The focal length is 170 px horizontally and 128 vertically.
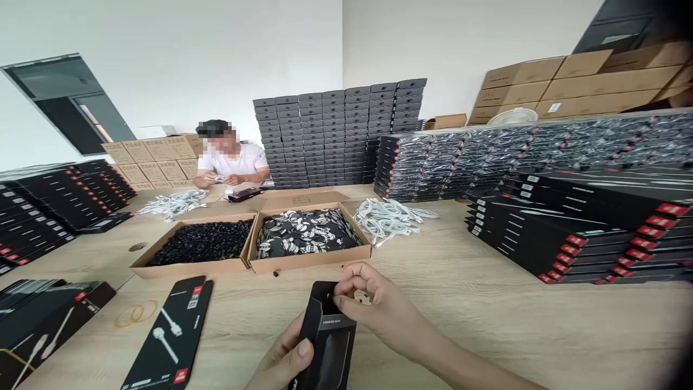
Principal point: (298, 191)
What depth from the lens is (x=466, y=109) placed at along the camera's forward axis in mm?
2907

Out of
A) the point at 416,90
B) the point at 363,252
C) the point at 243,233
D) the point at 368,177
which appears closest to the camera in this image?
the point at 363,252

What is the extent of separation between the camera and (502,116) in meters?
1.78

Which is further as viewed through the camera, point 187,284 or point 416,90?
point 416,90

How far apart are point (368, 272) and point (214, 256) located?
17.78 inches

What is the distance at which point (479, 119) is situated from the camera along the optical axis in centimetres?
214.6

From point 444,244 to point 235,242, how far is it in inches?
24.54

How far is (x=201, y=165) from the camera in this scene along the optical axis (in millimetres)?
1241

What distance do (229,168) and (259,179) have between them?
340 mm

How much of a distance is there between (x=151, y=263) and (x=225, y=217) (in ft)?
0.86

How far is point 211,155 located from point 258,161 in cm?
32.0

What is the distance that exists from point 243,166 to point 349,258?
3.656ft

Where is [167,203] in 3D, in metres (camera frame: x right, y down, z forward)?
(-0.698, 0.083, 0.923)

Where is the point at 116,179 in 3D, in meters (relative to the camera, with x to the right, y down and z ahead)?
(-1.164, -0.111, 1.105)

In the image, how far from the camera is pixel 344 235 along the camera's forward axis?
52.4cm

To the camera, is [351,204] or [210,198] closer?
[351,204]

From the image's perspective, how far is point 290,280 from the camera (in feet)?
1.38

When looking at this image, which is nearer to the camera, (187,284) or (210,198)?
(187,284)

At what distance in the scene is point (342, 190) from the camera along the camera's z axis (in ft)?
2.93

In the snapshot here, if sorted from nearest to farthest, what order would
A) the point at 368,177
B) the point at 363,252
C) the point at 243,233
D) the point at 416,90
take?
1. the point at 363,252
2. the point at 243,233
3. the point at 416,90
4. the point at 368,177

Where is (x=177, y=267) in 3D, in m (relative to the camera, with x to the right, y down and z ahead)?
(-0.305, 0.252, 0.435)

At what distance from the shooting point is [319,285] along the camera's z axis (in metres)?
0.23

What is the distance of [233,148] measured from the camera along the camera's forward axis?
112.5cm
